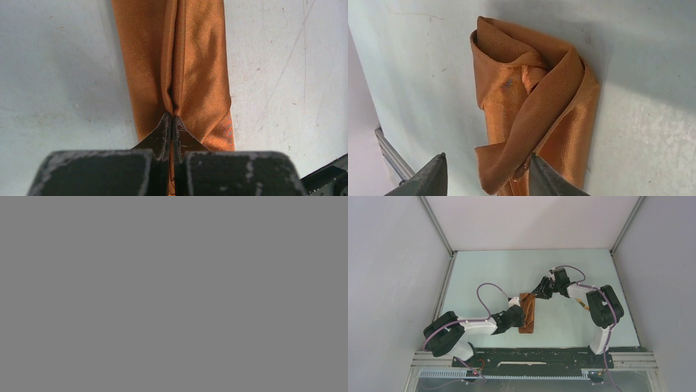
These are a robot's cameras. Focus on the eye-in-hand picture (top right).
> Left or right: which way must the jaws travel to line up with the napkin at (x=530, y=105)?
right
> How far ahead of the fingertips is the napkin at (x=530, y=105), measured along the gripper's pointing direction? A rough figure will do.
~26 mm
